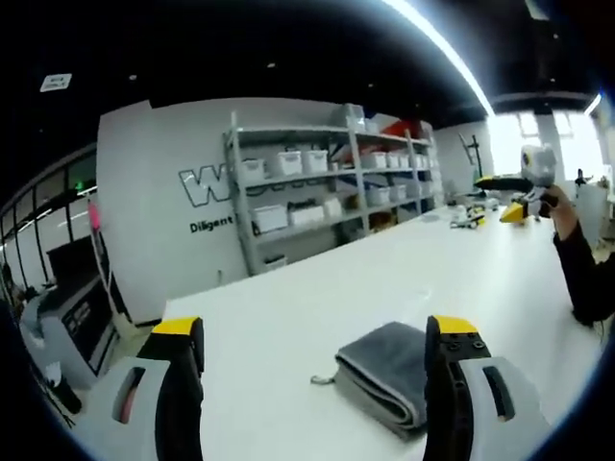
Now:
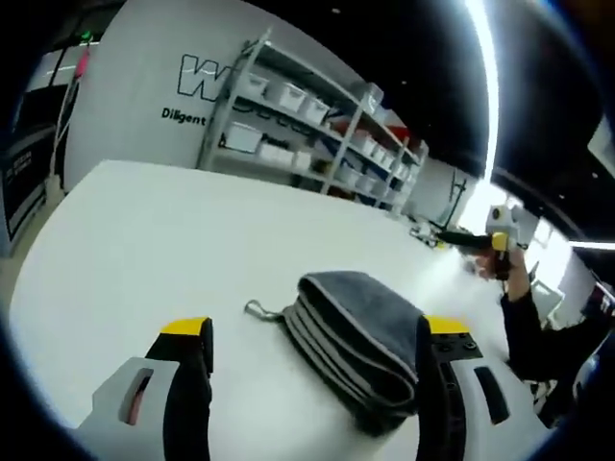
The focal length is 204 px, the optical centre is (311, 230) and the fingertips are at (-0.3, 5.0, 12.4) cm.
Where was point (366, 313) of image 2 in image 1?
[385, 363]
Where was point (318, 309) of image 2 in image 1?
[352, 371]
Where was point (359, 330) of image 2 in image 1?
[374, 381]
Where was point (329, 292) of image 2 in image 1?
[354, 360]
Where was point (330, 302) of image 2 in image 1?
[354, 367]
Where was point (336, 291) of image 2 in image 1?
[360, 356]
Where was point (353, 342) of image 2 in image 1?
[375, 388]
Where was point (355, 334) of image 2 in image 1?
[373, 384]
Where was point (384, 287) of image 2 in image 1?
[408, 330]
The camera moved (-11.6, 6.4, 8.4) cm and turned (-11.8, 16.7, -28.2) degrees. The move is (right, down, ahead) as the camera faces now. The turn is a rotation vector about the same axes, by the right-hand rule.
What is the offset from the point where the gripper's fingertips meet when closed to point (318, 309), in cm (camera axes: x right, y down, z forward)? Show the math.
In image 1: (352, 371)
Lens distortion: too large to triangulate
Estimated depth ≈ 18.8 cm
Right of the camera ≈ 0.7 cm
Down from the camera ≈ 7.7 cm
Offset = (right, down, depth) - fingertips = (0.7, 7.7, 18.8) - (-0.3, 5.0, 12.4) = (1.0, 2.7, 6.4) cm
Between the fingers? no
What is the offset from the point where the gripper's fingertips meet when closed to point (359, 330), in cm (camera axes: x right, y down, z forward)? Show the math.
In image 1: (374, 381)
Lens distortion: too large to triangulate
Estimated depth ≈ 15.9 cm
Right of the camera ≈ 4.2 cm
Down from the camera ≈ 8.8 cm
Offset = (right, down, depth) - fingertips = (4.2, 8.8, 15.9) - (-0.3, 5.0, 12.4) = (4.5, 3.8, 3.5) cm
Between the fingers? no
